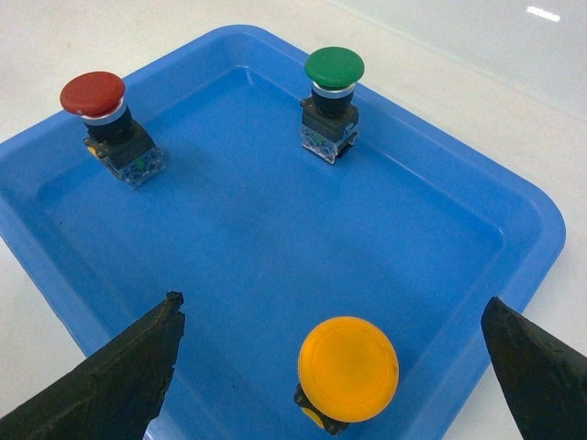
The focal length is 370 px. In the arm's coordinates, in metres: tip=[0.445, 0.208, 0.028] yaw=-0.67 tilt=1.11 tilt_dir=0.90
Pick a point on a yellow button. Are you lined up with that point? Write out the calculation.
Yellow button: pixel (348, 369)
Going straight down, the gripper lands at: (321, 353)
Offset right in the image ≈ 0.010 m
Offset up in the image ≈ -0.006 m
Image right, in the arm's axes = (cos(yaw), sin(yaw)) = (cos(-0.67), sin(-0.67)) = (0.784, -0.621)
Image up, in the arm's axes = (-sin(yaw), cos(yaw)) = (0.621, 0.784)
Move = offset right · image right + offset up · image up = 0.010 · (0.784, -0.621) + (-0.006) · (0.621, 0.784) = (0.004, -0.011) m
New position = tip + move = (0.445, 0.208) + (0.004, -0.011) = (0.449, 0.197) m
Distance to move = √(0.004² + (-0.011)²) = 0.012 m
Lined up (within 0.02 m)? 0.012 < 0.02, so yes
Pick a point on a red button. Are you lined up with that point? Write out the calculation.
Red button: pixel (93, 94)
Going straight down, the gripper lands at: (321, 353)
Offset right in the image ≈ -0.135 m
Offset up in the image ≈ 0.147 m
Image right, in the arm's axes = (cos(yaw), sin(yaw)) = (cos(-0.67), sin(-0.67)) = (0.784, -0.621)
Image up, in the arm's axes = (-sin(yaw), cos(yaw)) = (0.621, 0.784)
Move = offset right · image right + offset up · image up = -0.135 · (0.784, -0.621) + 0.147 · (0.621, 0.784) = (-0.015, 0.199) m
New position = tip + move = (0.445, 0.208) + (-0.015, 0.199) = (0.430, 0.407) m
Distance to move = √((-0.015)² + 0.199²) = 0.200 m
Lined up (within 0.02 m)? 0.200 ≥ 0.02, so no
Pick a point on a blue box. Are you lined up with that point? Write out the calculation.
Blue box: pixel (514, 196)
Going straight down, the gripper lands at: (321, 353)
Offset right in the image ≈ 0.130 m
Offset up in the image ≈ 0.112 m
Image right, in the arm's axes = (cos(yaw), sin(yaw)) = (cos(-0.67), sin(-0.67)) = (0.784, -0.621)
Image up, in the arm's axes = (-sin(yaw), cos(yaw)) = (0.621, 0.784)
Move = offset right · image right + offset up · image up = 0.130 · (0.784, -0.621) + 0.112 · (0.621, 0.784) = (0.171, 0.007) m
New position = tip + move = (0.445, 0.208) + (0.171, 0.007) = (0.616, 0.215) m
Distance to move = √(0.171² + 0.007²) = 0.171 m
Lined up (within 0.02 m)? 0.171 ≥ 0.02, so no
